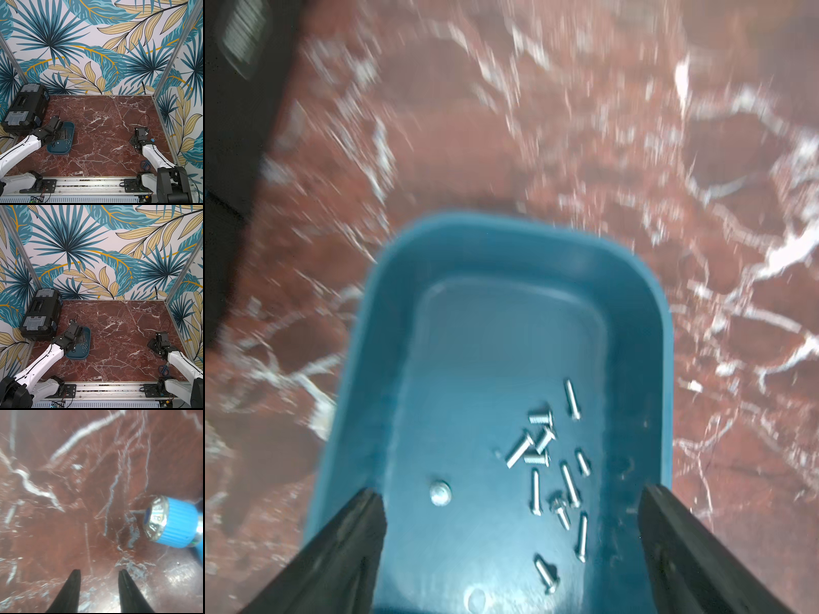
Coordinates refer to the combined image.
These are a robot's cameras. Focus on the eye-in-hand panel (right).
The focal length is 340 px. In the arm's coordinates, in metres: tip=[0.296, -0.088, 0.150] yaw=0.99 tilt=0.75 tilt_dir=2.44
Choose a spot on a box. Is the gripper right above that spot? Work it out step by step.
Box: at (516, 229)
Going straight down, the gripper lands at: (488, 448)
Offset right in the picture ≈ 0.011 m
Offset up in the picture ≈ 0.113 m
Picture right, in the arm's axes = (cos(yaw), sin(yaw)) = (cos(0.99), sin(0.99)) = (0.549, 0.836)
Picture up, in the arm's axes = (-sin(yaw), cos(yaw)) = (-0.836, 0.549)
Move = offset right * picture right + offset up * picture up = 0.011 * (0.549, 0.836) + 0.113 * (-0.836, 0.549) = (-0.088, 0.071) m
New position = tip + move = (0.296, -0.088) + (-0.088, 0.071) = (0.208, -0.017) m
Length of the move = sqrt((-0.088)^2 + 0.071^2) = 0.113 m
Lined up (within 0.02 m)? 0.113 >= 0.02, so no
